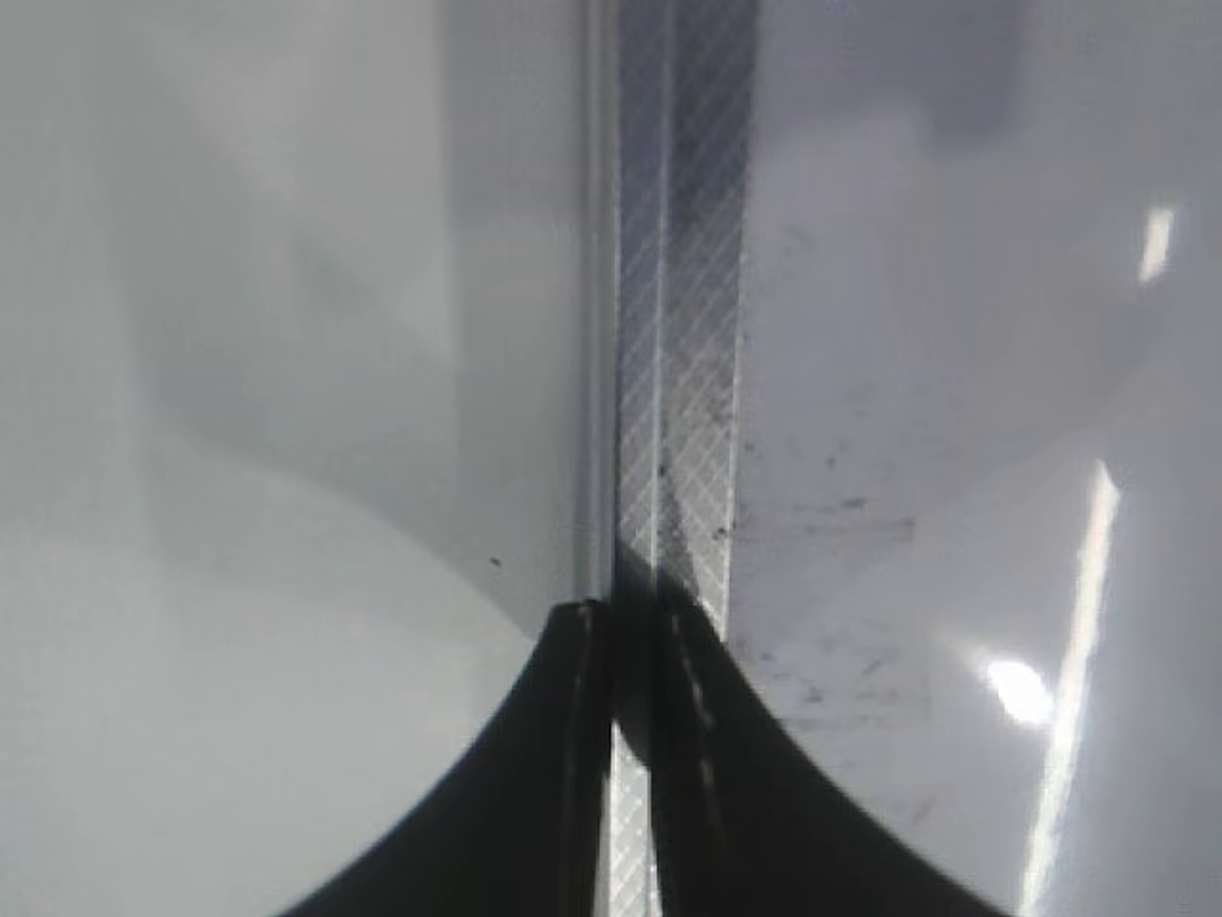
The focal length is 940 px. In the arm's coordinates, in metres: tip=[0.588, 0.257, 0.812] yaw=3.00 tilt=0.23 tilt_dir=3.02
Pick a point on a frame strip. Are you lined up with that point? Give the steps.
Frame strip: at (678, 306)
Spot straight below the gripper: (616, 663)
Error right in the image ≈ 0.007 m
Error up in the image ≈ 0.049 m
Image right, in the arm's axes = (cos(yaw), sin(yaw)) = (cos(3.00), sin(3.00)) = (-0.990, 0.141)
Image up, in the arm's axes = (-sin(yaw), cos(yaw)) = (-0.141, -0.990)
Move = error right × image right + error up × image up = 0.007 × (-0.990, 0.141) + 0.049 × (-0.141, -0.990) = (-0.014, -0.048) m
Goal = tip + move = (0.588, 0.257) + (-0.014, -0.048) = (0.574, 0.209) m
Distance to move = √((-0.014)² + (-0.048)²) = 0.050 m
Lined up (within 0.02 m)? 0.050 ≥ 0.02, so no
